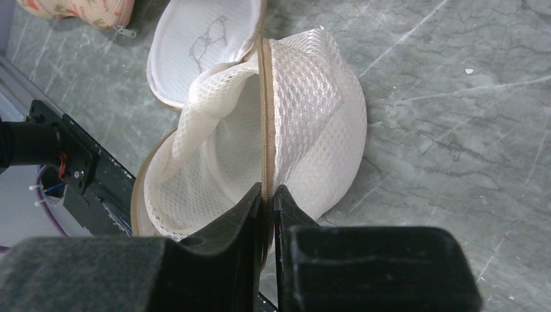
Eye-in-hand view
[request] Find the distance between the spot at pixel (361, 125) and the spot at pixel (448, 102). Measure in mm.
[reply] 62 millimetres
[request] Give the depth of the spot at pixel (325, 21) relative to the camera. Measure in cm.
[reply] 23.7 centimetres
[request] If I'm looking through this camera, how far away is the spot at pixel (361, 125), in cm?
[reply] 20.2 centimetres
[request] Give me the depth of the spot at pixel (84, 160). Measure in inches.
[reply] 15.6 inches
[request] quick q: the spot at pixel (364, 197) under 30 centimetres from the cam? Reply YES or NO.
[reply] YES
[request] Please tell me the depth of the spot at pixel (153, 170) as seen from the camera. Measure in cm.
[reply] 21.0 centimetres
